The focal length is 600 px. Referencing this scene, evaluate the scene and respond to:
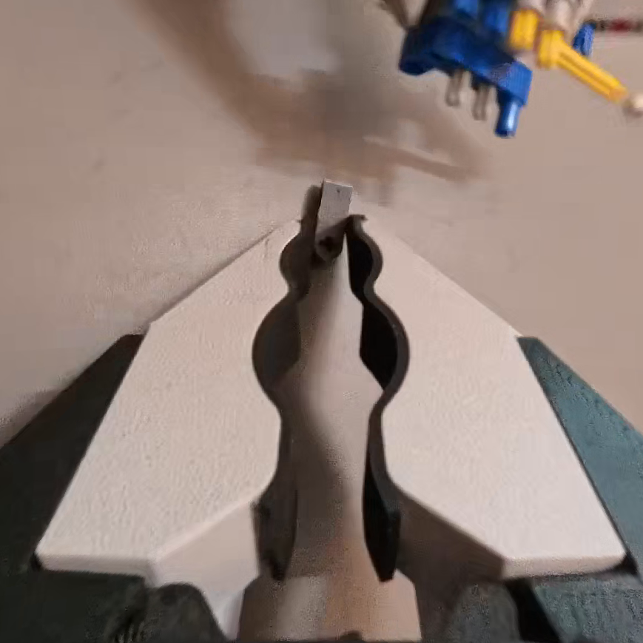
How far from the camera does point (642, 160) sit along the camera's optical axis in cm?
21.4

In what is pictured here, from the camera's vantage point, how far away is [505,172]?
0.186 metres

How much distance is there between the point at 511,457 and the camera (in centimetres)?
7.6

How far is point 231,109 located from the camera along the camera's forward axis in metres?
0.151

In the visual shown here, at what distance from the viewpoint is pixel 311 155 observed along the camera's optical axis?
6.26 inches

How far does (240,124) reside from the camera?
0.152 m

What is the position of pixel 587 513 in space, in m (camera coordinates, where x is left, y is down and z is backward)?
(-0.031, 0.021, -0.070)

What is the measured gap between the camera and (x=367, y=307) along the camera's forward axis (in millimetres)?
104

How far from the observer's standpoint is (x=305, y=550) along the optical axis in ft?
0.472

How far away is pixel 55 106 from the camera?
5.28 inches
